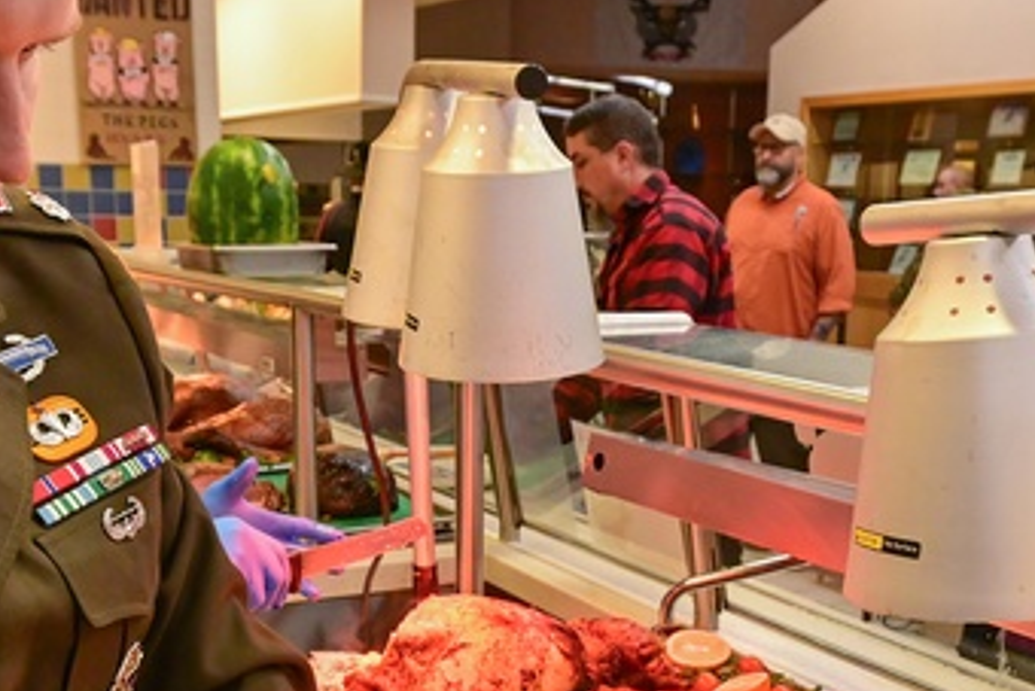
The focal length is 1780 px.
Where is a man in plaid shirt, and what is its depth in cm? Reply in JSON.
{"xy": [643, 248], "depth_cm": 394.3}
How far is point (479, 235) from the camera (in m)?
1.572
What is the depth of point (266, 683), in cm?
133.1
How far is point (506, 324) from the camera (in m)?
1.592
